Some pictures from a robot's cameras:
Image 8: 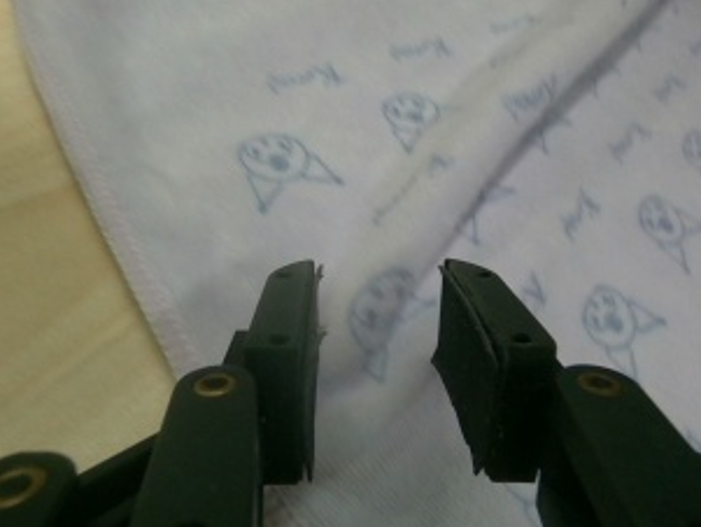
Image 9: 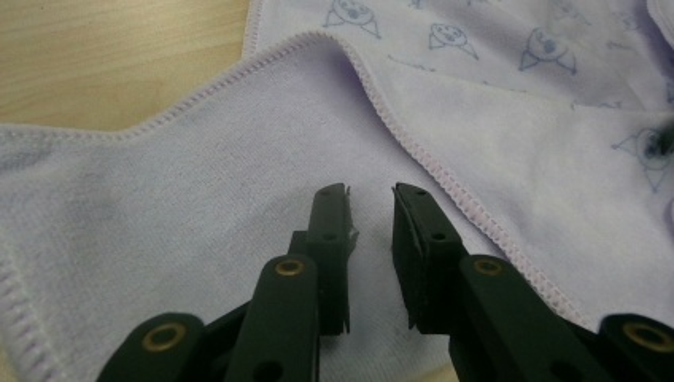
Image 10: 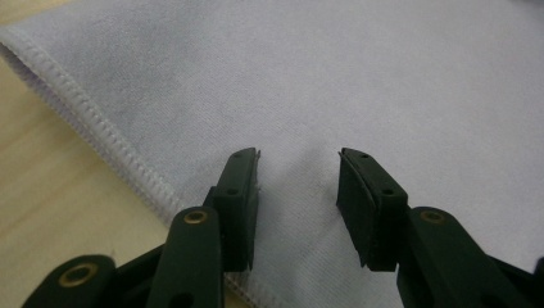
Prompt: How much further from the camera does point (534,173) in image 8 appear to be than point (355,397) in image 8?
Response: About 7.4 cm

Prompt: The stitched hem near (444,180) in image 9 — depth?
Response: About 12.7 cm

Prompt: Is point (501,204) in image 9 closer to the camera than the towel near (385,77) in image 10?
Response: Yes

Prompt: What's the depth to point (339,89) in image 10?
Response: About 14.0 cm

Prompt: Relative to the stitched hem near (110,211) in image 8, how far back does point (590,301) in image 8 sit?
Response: About 3.3 cm

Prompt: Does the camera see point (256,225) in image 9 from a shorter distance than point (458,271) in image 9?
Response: No

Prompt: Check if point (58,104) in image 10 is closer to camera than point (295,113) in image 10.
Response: Yes

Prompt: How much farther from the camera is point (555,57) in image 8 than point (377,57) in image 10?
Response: 3.7 cm

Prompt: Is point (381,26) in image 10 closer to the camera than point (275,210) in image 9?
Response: No

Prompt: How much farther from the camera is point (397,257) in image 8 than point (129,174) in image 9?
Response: 2.7 cm

